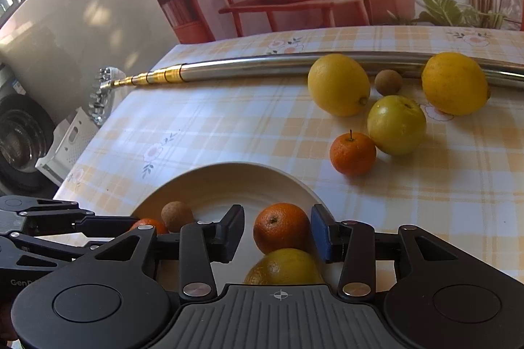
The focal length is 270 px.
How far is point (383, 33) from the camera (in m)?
0.347
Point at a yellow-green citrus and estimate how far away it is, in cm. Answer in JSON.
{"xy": [283, 267], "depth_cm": 11.9}
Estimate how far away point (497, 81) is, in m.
0.203
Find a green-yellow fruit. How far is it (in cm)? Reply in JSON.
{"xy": [397, 125], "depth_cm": 18.4}
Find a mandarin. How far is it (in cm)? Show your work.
Location: (353, 152)
Edge pixels: (333, 141), (373, 166)
Size in pixels = √((373 − 333)² + (166 − 141)²) = 47 px
Physical size ≈ 3.6 cm
Distance from the camera = focal length × physical size ÷ size in pixels = 270 × 3.6 ÷ 47 = 20.7 cm
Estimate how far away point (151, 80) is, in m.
0.444
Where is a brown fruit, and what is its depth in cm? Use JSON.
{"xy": [388, 82], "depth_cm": 24.5}
